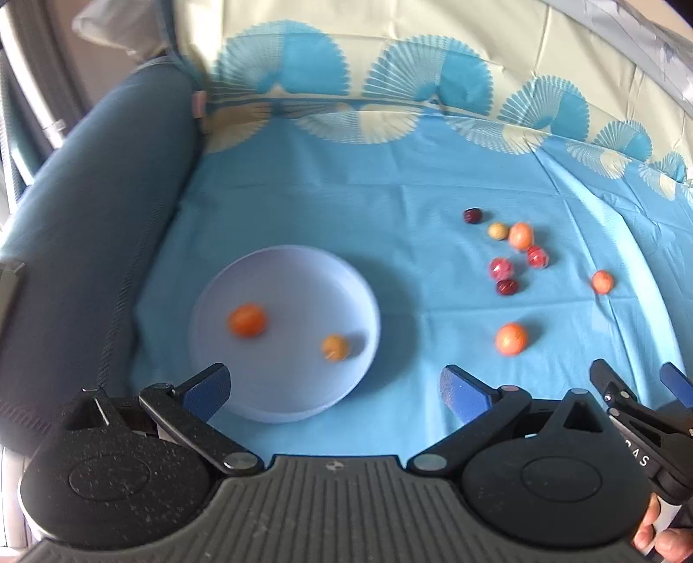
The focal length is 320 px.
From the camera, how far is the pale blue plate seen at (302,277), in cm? 37.0 centimetres
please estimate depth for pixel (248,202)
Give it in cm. 44.9 centimetres
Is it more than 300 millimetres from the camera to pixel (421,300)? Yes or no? yes
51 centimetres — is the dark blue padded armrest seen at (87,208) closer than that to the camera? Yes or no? yes
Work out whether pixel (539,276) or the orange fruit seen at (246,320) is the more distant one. pixel (539,276)
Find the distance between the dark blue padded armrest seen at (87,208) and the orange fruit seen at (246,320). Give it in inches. 9.1 inches
